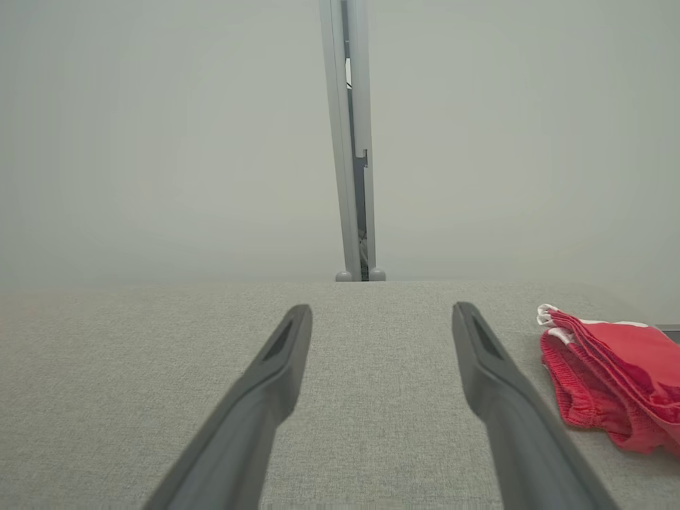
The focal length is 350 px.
**Question:** which is deeper the surface at (346, 171) or the surface at (47, 452)
**Answer:** surface at (346, 171)

**Question:** What's the camera depth reading for the surface at (568, 234) in m?
**Answer:** 0.711

**Question:** Report the depth value at the surface at (321, 153). (in m)
**Answer:** 0.711

**Question:** Which has the larger depth value, the surface at (154, 66) or the surface at (319, 478)?
**Answer:** surface at (154, 66)

**Question:** Between the surface at (667, 188) and the surface at (321, 153), what's the distance in m?
**Answer:** 0.700

**Question:** Straight-line distance, the surface at (154, 66) to the surface at (47, 452) in m?
**Answer:** 0.639

